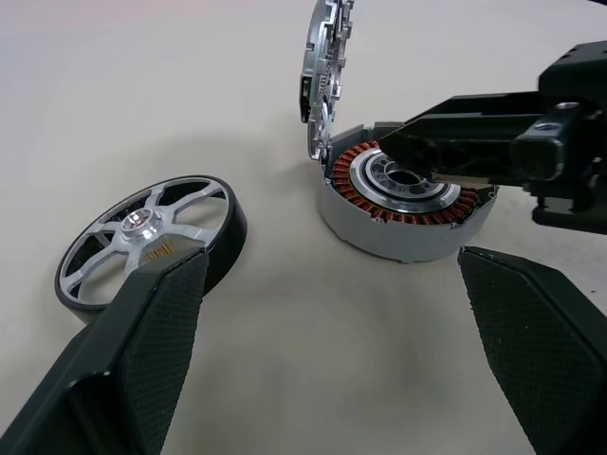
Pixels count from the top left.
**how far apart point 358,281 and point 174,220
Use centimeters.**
9.3 cm

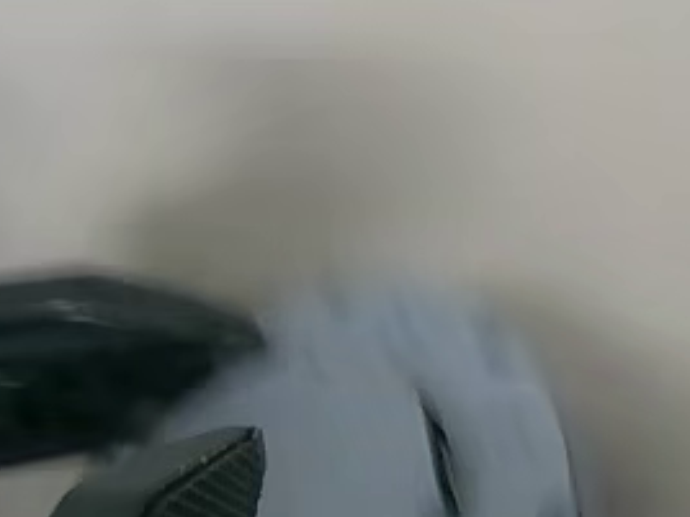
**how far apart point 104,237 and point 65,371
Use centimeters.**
8.8 cm

